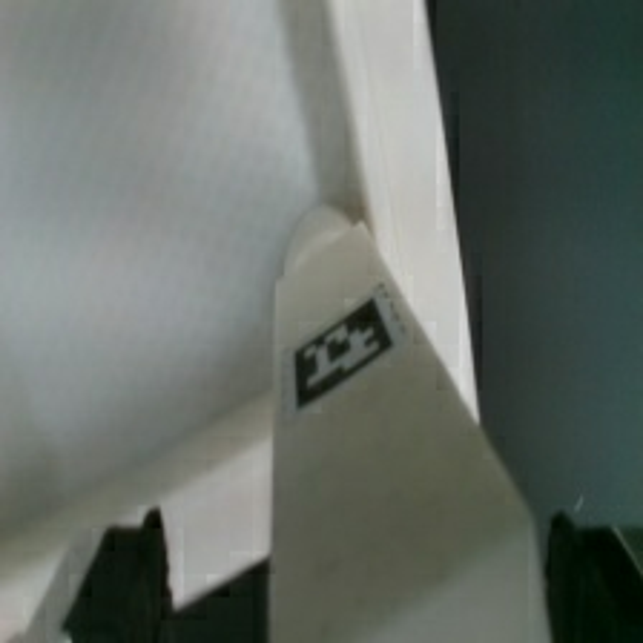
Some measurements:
From the lens, the surface at (386,386) is about 8.6 centimeters away.
Between the surface at (440,179) and the surface at (61,460), the greater distance from the camera belongs to the surface at (61,460).
By my estimate, the surface at (526,162) is 18.9 centimeters from the camera.
Measured from the camera, the surface at (251,188) is 17.6 centimeters away.
Going straight from the surface at (475,331) to the surface at (116,130) covers 15.2 centimeters.
